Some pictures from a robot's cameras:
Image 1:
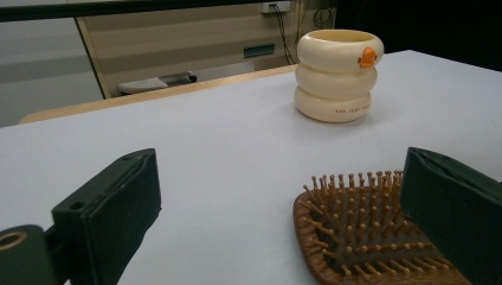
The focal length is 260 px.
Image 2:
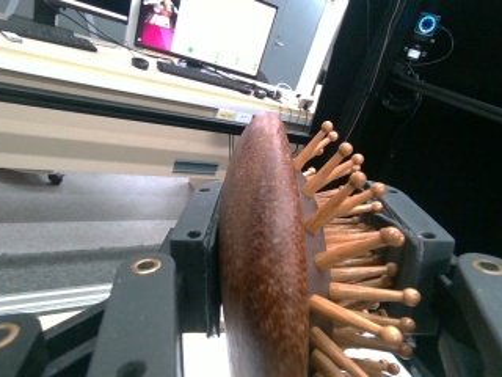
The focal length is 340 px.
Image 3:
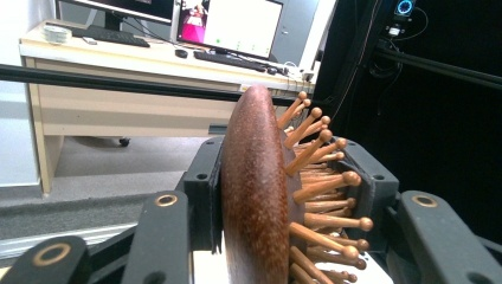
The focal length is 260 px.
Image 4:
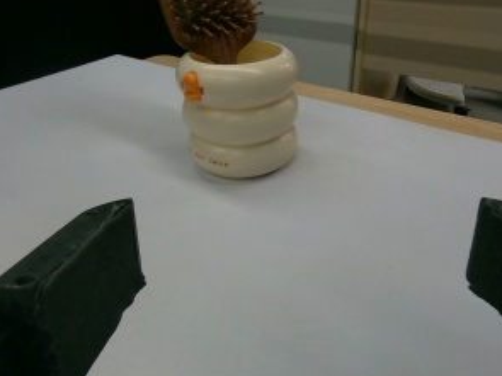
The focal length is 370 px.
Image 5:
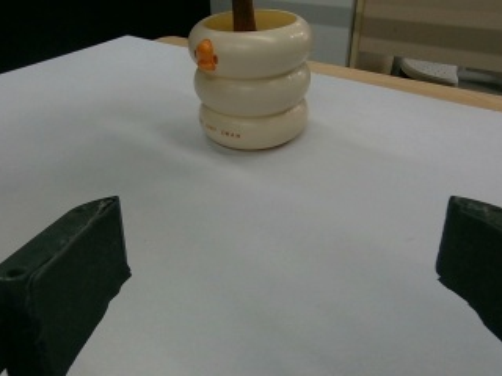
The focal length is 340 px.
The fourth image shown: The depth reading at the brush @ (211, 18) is 30 centimetres.
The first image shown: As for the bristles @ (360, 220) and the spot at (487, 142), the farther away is the spot at (487, 142).
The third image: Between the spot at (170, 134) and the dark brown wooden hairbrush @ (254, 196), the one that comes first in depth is the dark brown wooden hairbrush @ (254, 196).
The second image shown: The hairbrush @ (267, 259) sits 7 centimetres from the camera.
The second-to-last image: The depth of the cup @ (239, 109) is 29 centimetres.
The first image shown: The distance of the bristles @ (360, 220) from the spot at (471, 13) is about 145 centimetres.
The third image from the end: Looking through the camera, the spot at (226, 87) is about 140 centimetres away.
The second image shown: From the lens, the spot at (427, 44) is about 125 centimetres away.
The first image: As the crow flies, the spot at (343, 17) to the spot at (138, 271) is 156 centimetres.
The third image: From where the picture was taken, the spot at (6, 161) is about 112 centimetres away.
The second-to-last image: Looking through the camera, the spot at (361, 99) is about 52 centimetres away.
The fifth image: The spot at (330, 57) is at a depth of 150 centimetres.
